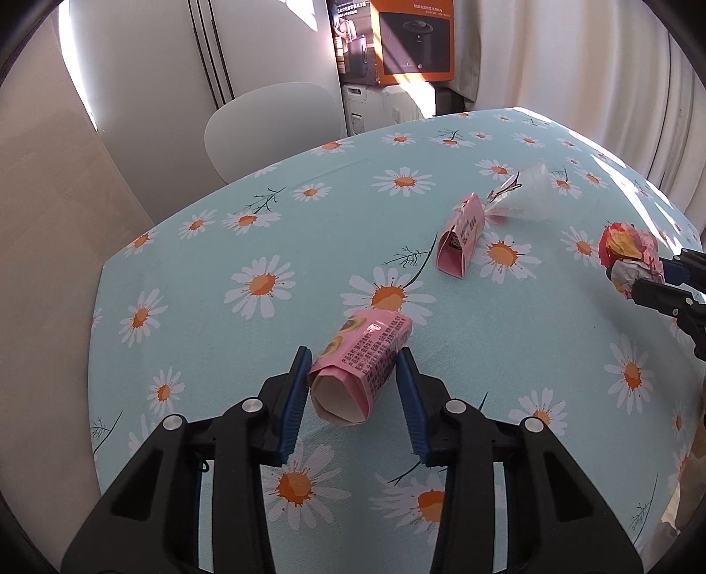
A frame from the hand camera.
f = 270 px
Relative to the pink carton seen at [457, 243], the pink roll-shaped packet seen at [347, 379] in camera depth is closer.
In the image, the pink roll-shaped packet is, relative to the pink carton seen at [457, 243], on the left.
The way the pink roll-shaped packet must go, vertically in the frame, to land at the pink carton seen at [457, 243] is up.
